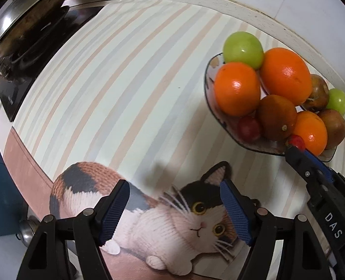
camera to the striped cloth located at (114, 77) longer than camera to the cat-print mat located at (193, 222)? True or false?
true
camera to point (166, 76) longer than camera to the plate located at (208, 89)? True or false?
true
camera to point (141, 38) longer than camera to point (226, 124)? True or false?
true
